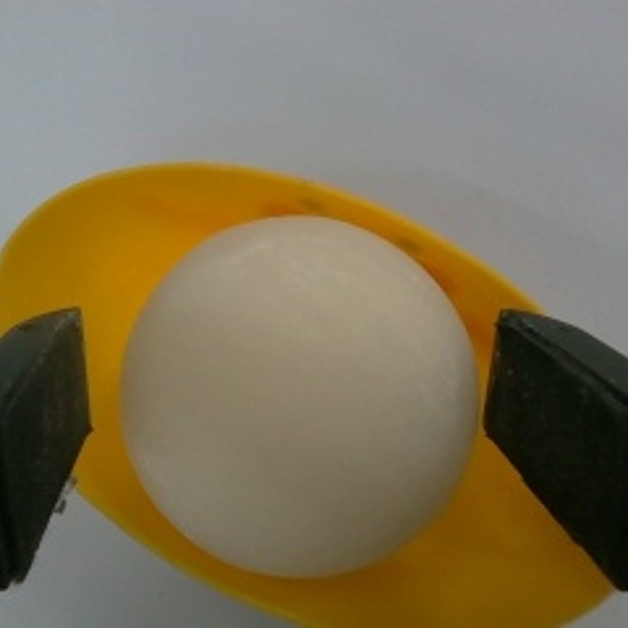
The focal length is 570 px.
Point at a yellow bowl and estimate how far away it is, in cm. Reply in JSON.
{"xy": [490, 569], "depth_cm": 8.8}
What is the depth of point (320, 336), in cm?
7.6
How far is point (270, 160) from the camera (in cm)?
16.6
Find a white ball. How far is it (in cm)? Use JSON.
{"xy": [299, 396], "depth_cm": 7.6}
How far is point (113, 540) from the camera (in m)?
0.160
